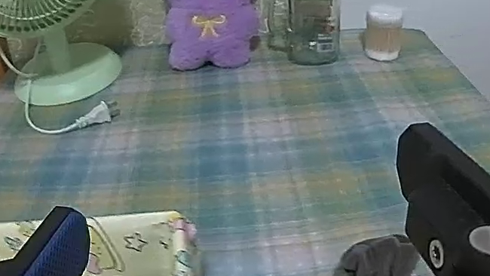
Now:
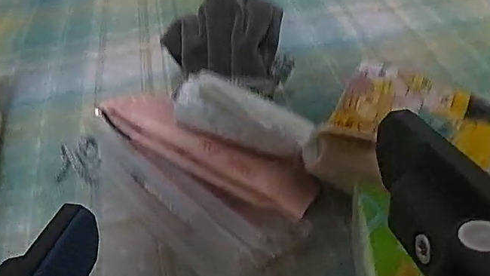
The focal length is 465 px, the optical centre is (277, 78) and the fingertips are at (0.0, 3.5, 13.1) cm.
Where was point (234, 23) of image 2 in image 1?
[394, 259]
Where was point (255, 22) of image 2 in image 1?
[406, 258]
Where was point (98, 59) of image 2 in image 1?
[270, 248]
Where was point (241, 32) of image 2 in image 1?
[397, 264]
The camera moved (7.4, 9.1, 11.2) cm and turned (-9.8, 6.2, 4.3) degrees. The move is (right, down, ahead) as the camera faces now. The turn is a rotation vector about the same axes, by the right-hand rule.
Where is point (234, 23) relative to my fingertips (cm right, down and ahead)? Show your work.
Same point in image 1: (394, 259)
Lens distortion: too large to triangulate
Depth by eye ≈ 20.6 cm
Right of the camera = (x - centre x) * depth / focal length = (234 - 277) * 20.6 / 465 = -1.9 cm
Down from the camera = (y - centre y) * depth / focal length = (23 - 78) * 20.6 / 465 = -2.4 cm
Offset = (right, down, depth) - fingertips = (-1.9, -2.4, 20.6) - (0.0, 3.5, 13.1) = (-1.9, -5.9, 7.5) cm
Between the fingers? no
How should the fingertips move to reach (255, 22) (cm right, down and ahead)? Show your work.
Same point in image 1: (406, 258)
Lens distortion: too large to triangulate
Depth by eye ≈ 20.7 cm
Right of the camera = (x - centre x) * depth / focal length = (255 - 277) * 20.7 / 465 = -1.0 cm
Down from the camera = (y - centre y) * depth / focal length = (22 - 78) * 20.7 / 465 = -2.5 cm
Offset = (right, down, depth) - fingertips = (-1.0, -2.5, 20.7) - (0.0, 3.5, 13.1) = (-1.0, -6.0, 7.6) cm
Between the fingers? no
